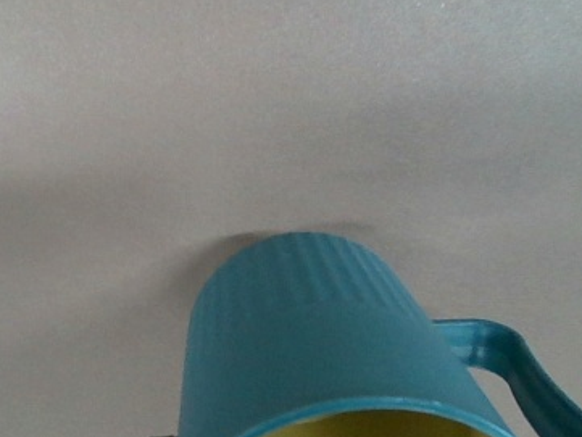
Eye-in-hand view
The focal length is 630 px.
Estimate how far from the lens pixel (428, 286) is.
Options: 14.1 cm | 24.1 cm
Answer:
24.1 cm
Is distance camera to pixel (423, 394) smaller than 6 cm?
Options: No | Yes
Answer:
No
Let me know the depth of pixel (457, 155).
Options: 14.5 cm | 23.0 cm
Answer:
23.0 cm
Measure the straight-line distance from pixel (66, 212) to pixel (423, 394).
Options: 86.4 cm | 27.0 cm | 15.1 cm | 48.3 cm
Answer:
15.1 cm
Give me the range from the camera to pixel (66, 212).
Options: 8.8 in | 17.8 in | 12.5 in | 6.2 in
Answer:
8.8 in
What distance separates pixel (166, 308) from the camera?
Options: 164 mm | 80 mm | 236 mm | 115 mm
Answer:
236 mm
